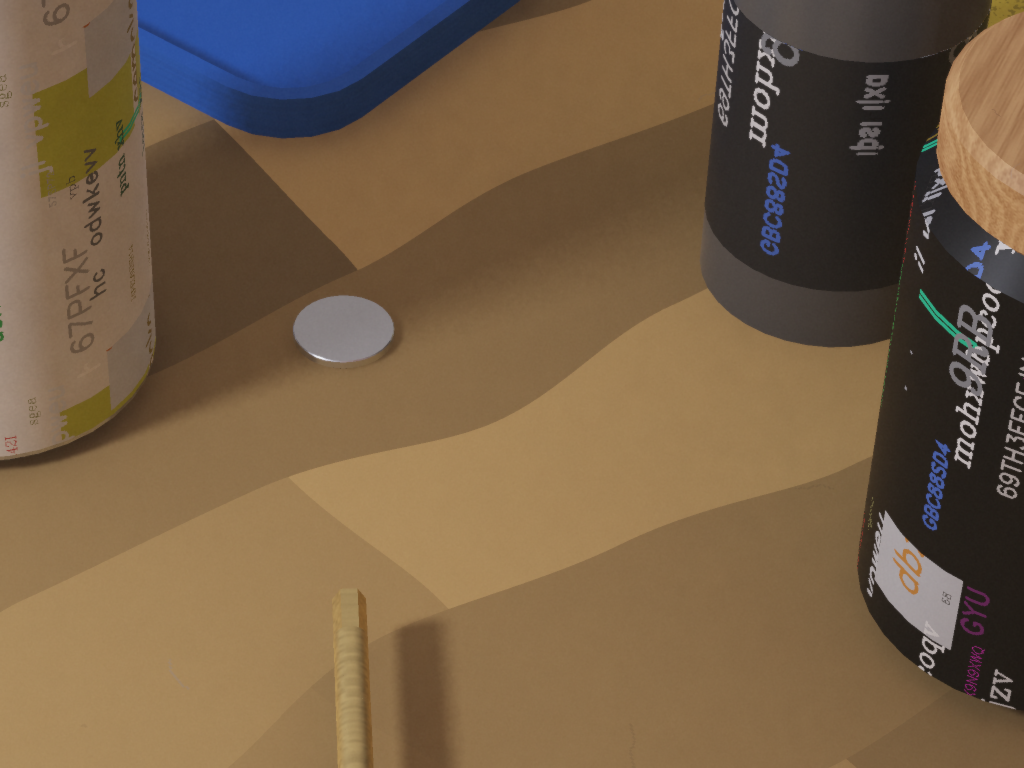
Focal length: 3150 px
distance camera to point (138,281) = 23.8 in
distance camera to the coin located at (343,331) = 25.1 in
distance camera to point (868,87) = 23.5 in
